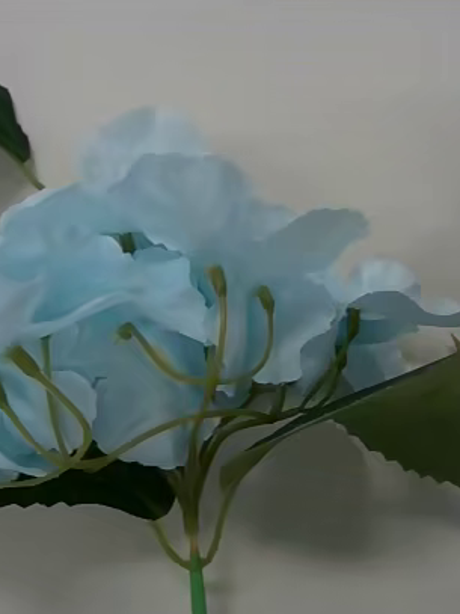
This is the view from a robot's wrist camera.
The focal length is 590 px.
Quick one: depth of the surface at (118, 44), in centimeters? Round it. 28 centimeters.
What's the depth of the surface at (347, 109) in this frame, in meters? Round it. 0.26 meters from the camera.
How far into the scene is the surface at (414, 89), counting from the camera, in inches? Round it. Somewhere near 11 inches.
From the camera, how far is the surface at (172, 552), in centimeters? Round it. It's about 18 centimeters away.
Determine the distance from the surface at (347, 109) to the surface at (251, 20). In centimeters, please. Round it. Approximately 6 centimeters.
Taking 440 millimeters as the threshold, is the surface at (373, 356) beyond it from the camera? nope
